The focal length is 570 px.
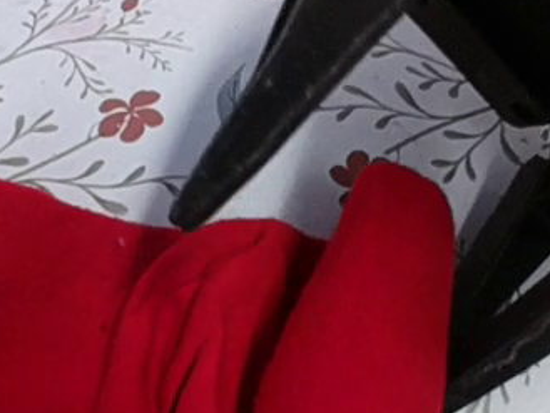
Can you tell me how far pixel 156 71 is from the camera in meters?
0.15

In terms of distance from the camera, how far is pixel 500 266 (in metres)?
0.12

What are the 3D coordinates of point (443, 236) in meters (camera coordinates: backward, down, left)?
(-0.098, 0.005, -0.030)

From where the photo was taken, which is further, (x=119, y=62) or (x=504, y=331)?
(x=119, y=62)

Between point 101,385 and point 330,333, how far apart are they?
0.151ft

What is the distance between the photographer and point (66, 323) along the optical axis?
0.346ft

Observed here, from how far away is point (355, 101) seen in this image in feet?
0.52

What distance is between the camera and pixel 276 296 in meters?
0.11

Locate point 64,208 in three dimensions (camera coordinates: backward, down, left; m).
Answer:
(-0.118, 0.000, 0.046)

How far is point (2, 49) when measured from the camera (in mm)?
154

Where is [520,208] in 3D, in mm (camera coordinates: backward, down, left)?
(-126, 0, -58)

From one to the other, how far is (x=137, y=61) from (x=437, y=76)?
8.9cm

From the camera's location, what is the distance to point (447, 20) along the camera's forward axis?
12.0cm

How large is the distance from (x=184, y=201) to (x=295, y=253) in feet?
0.11

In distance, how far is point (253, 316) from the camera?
10.4 cm

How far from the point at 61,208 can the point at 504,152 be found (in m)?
0.12

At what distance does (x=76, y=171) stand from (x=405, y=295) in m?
0.09

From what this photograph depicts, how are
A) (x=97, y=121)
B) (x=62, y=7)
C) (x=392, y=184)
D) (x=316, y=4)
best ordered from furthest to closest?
(x=62, y=7), (x=97, y=121), (x=392, y=184), (x=316, y=4)

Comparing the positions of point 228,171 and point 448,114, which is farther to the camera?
point 448,114

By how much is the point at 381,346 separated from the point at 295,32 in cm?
4.7

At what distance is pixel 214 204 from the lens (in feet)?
0.28

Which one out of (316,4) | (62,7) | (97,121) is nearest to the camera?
(316,4)

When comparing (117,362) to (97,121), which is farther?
(97,121)
